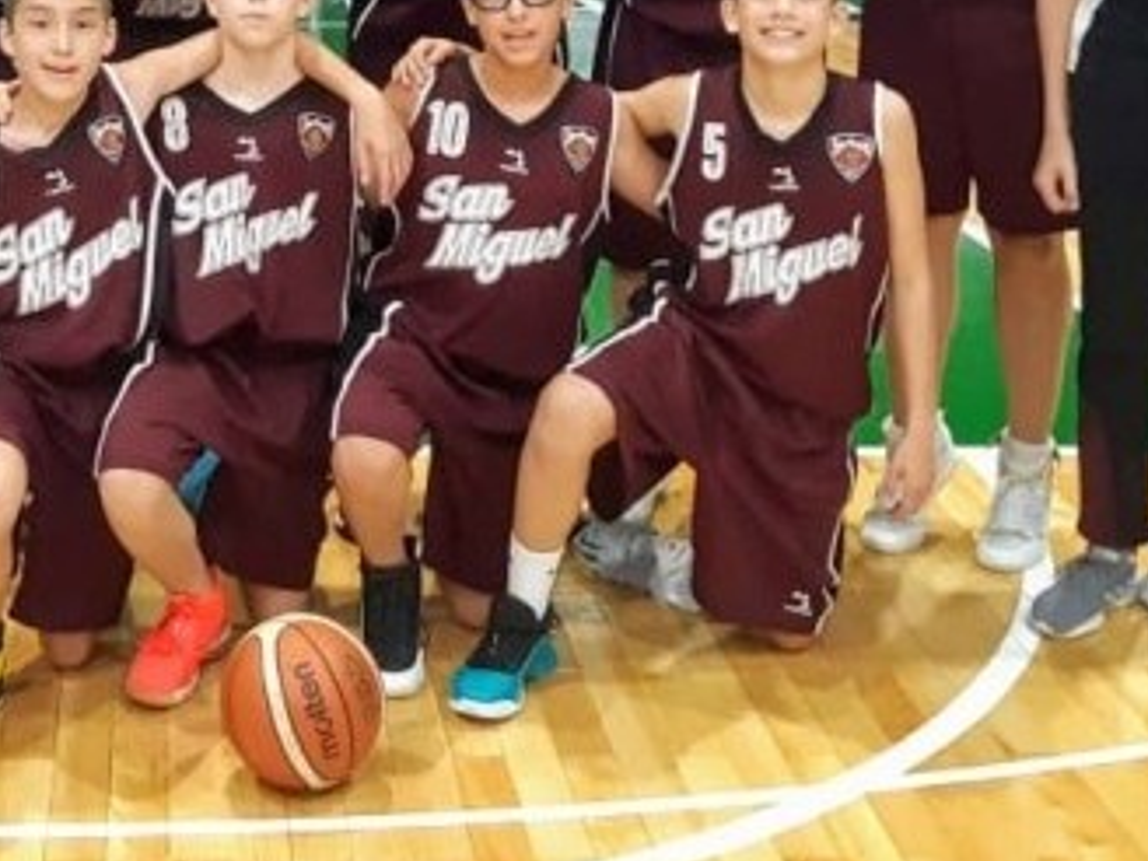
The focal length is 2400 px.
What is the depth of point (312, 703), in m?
3.17
